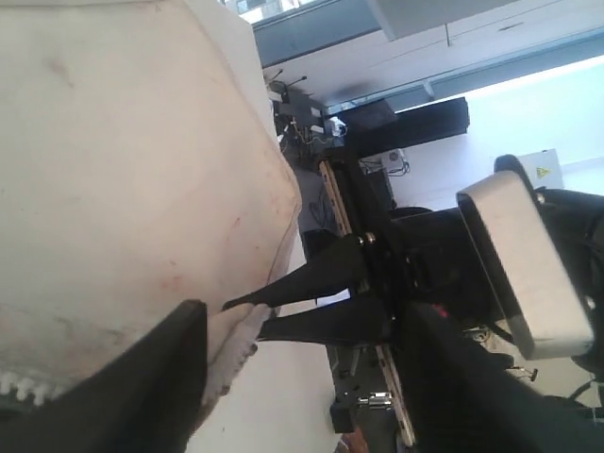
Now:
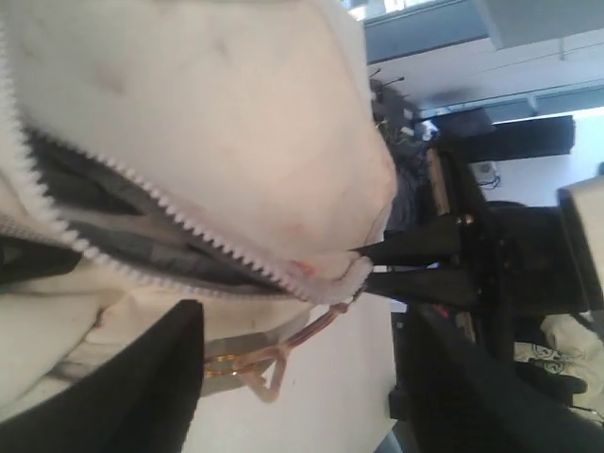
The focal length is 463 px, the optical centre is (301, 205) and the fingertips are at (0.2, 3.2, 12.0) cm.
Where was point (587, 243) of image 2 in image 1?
[494, 252]
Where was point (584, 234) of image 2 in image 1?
[490, 242]
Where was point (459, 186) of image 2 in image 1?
[357, 199]
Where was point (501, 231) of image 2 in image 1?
[406, 246]
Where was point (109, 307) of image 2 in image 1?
out of view
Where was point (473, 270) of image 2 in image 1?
[382, 295]
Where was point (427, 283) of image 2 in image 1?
[338, 320]
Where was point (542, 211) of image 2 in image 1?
[445, 218]
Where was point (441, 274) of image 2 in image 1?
[351, 305]
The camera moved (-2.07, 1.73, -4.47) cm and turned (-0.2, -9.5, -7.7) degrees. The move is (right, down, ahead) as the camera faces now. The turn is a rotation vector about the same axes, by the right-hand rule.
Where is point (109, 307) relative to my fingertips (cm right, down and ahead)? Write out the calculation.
Match in image 1: out of view, so can't triangulate
Depth by eye ≈ 20.5 cm
Right of the camera = (x - centre x) * depth / focal length = (109 - 301) * 20.5 / 463 = -8.5 cm
Down from the camera = (y - centre y) * depth / focal length = (307 - 205) * 20.5 / 463 = 4.5 cm
Offset = (right, down, depth) - fingertips = (-8.5, 4.5, 20.5) - (0.2, 3.2, 12.0) = (-8.7, 1.3, 8.5) cm
Would the fingertips close on that exact spot? no
